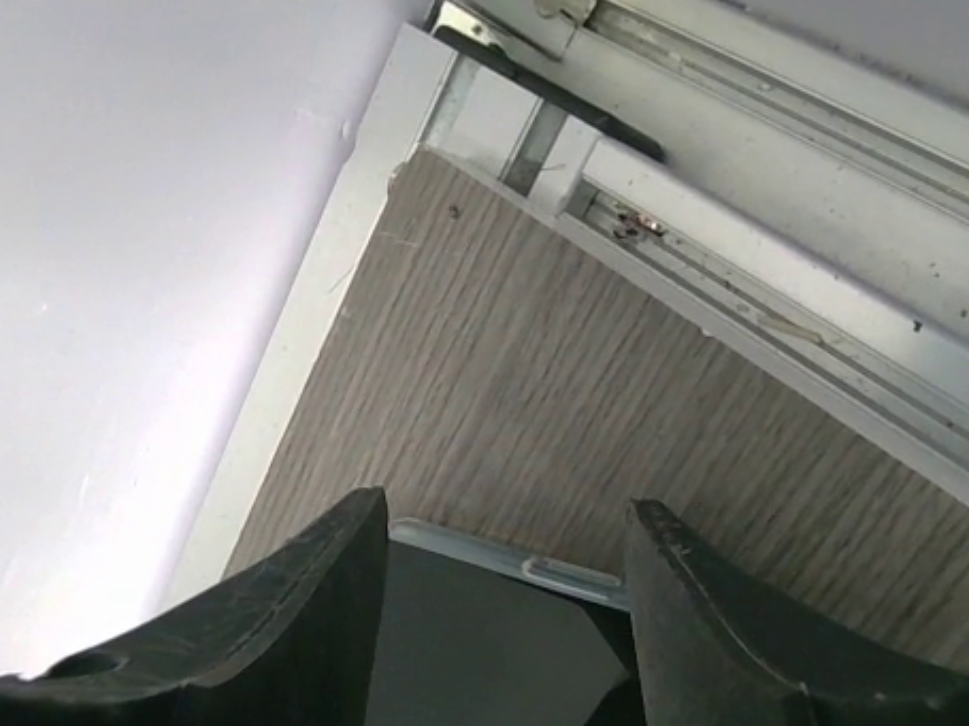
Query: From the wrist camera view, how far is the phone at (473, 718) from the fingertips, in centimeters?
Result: around 5.2 cm
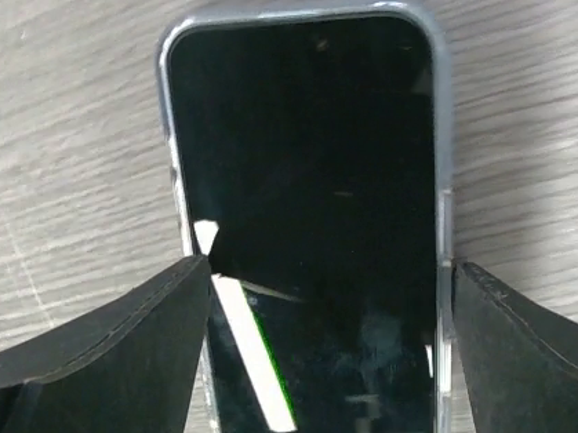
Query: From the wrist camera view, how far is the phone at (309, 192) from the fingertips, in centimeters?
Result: around 2.3 cm
